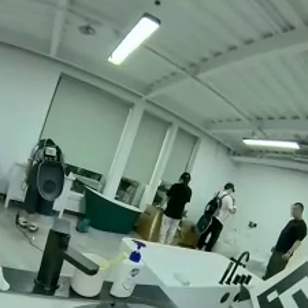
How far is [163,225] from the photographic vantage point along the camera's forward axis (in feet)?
11.395

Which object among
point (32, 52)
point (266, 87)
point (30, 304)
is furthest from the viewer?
point (32, 52)

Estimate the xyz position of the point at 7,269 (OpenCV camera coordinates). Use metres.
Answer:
(-0.360, 0.277, 0.374)

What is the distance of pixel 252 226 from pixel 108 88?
3994mm

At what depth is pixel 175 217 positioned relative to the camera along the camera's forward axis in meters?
3.449

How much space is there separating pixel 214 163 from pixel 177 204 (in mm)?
1932

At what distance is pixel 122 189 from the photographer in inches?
158.71

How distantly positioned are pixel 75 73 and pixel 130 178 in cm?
222.3

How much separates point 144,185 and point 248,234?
8.145 feet

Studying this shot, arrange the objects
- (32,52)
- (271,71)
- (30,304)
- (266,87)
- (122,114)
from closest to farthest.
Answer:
(30,304), (271,71), (266,87), (32,52), (122,114)

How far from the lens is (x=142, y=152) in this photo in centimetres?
424.3

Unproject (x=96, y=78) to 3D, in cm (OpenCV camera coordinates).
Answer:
(-98.5, -139.3, 367.8)

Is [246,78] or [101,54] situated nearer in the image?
[246,78]

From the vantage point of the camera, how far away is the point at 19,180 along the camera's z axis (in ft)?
8.622

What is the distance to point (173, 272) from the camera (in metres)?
1.243

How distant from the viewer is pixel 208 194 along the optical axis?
4.900m

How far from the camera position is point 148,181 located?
4.319m

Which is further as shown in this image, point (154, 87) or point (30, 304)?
point (154, 87)

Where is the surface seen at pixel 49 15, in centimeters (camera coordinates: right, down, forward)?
(-123.2, -189.3, 236.7)

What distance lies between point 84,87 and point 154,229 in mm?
2851

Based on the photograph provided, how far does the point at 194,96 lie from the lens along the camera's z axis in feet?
12.212

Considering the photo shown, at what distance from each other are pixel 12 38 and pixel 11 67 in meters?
0.473

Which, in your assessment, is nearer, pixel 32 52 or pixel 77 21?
pixel 77 21
